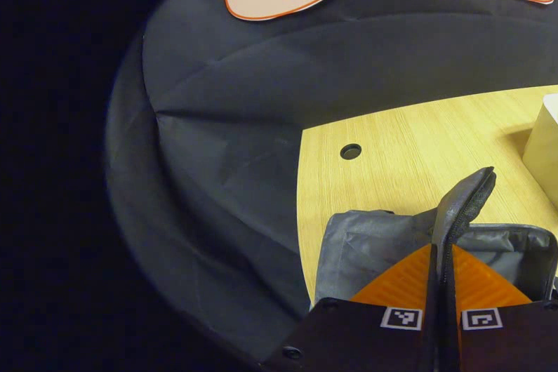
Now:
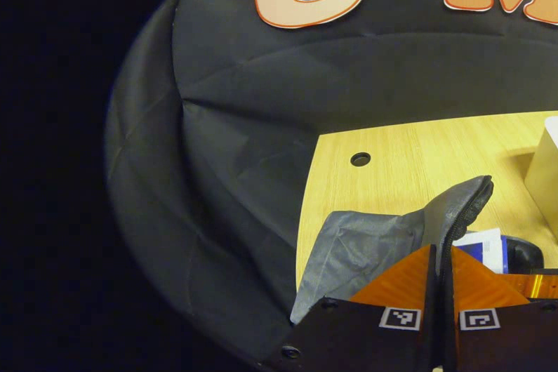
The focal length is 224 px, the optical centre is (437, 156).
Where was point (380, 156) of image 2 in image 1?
[371, 146]
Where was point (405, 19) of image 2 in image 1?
[389, 0]
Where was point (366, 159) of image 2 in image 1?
[356, 151]
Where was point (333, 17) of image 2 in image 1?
[310, 3]
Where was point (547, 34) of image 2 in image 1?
[534, 13]
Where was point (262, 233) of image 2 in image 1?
[258, 240]
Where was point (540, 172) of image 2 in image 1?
[540, 150]
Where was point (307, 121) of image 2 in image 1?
[288, 116]
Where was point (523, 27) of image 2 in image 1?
[511, 6]
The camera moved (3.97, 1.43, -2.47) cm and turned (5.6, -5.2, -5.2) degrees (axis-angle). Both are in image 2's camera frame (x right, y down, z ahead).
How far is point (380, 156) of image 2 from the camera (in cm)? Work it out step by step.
Match in image 1: (371, 146)
Lens distortion: small
With the camera's turn undone = (371, 146) rotated by (-5.6, 5.2, 5.2) degrees = (393, 163)
Disparity in x = 393 − 380 = 13 px
Pixels from centre = 393 − 437 = -44 px
Depth = (focal length × move right − pixels from centre × move ahead) / disparity = (224 × 3.97 − (-44) × (-2.47)) / 13 = (889.28 − 108.68) / 13 = 780.6 / 13 = 60.0 cm
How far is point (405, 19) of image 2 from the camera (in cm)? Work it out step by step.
Match in image 1: (389, 0)
Lens distortion: too large to triangulate
Depth by eye ≈ 42.6 cm
